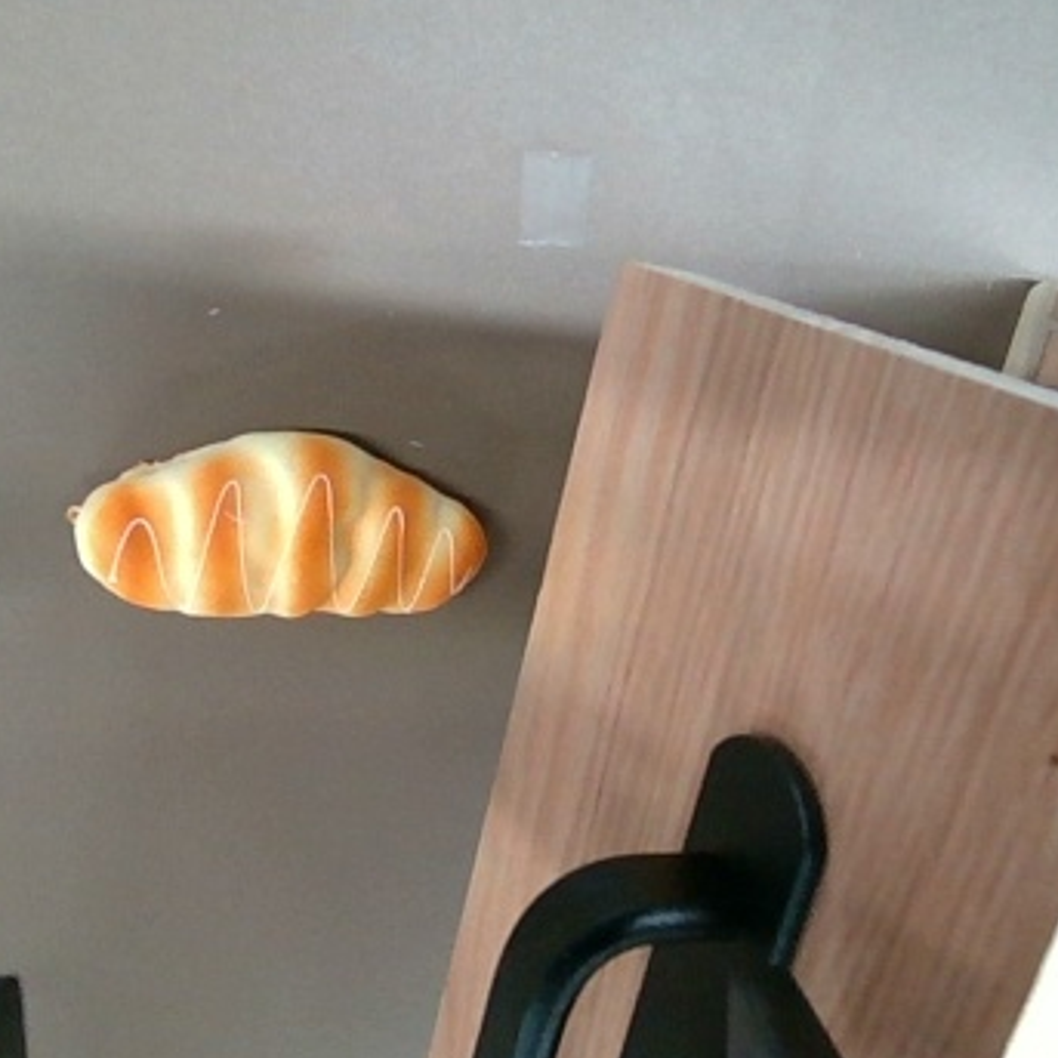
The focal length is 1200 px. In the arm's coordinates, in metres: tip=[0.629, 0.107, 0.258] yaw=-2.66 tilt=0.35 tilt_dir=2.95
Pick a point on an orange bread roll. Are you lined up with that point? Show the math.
Orange bread roll: pixel (269, 519)
Going straight down, the gripper lands at: (201, 442)
Offset right in the image ~ 0.017 m
Offset up in the image ~ -0.019 m
Image right, in the arm's axes = (cos(yaw), sin(yaw)) = (cos(-2.66), sin(-2.66)) = (-0.886, -0.463)
Image up, in the arm's axes = (-sin(yaw), cos(yaw)) = (0.463, -0.886)
Move = offset right * image right + offset up * image up = 0.017 * (-0.886, -0.463) + (-0.019) * (0.463, -0.886) = (-0.024, 0.009) m
Target = tip + move = (0.629, 0.107) + (-0.024, 0.009) = (0.605, 0.116) m
Distance to move = sqrt((-0.024)**2 + 0.009**2) = 0.026 m
Lined up (within 0.02 m)? 0.026 >= 0.02, so no
